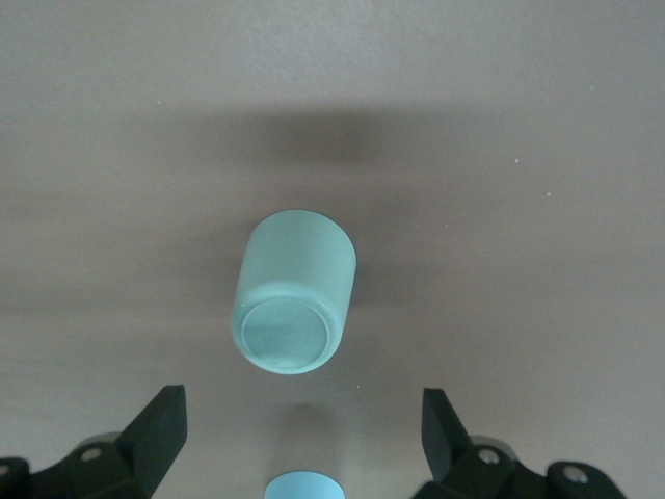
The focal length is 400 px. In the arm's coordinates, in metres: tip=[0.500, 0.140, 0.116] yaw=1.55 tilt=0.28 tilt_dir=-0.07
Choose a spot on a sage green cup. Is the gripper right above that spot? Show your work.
Sage green cup: at (293, 304)
Where the gripper would land: (313, 338)
Error right in the picture ≈ -0.008 m
Error up in the picture ≈ 0.020 m
Picture right, in the arm's axes = (cos(yaw), sin(yaw)) = (cos(1.55), sin(1.55)) = (0.021, 1.000)
Picture up, in the arm's axes = (-sin(yaw), cos(yaw)) = (-1.000, 0.021)
Move = error right * picture right + error up * picture up = -0.008 * (0.021, 1.000) + 0.020 * (-1.000, 0.021) = (-0.020, -0.008) m
Target = tip + move = (0.500, 0.140) + (-0.020, -0.008) = (0.480, 0.132) m
Length of the move = sqrt((-0.020)^2 + (-0.008)^2) = 0.022 m
Lined up (within 0.02 m)? 0.022 >= 0.02, so no
